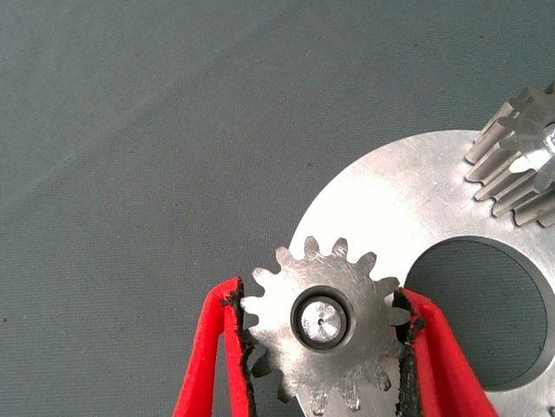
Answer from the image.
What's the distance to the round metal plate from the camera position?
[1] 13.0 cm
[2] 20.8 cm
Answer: 1
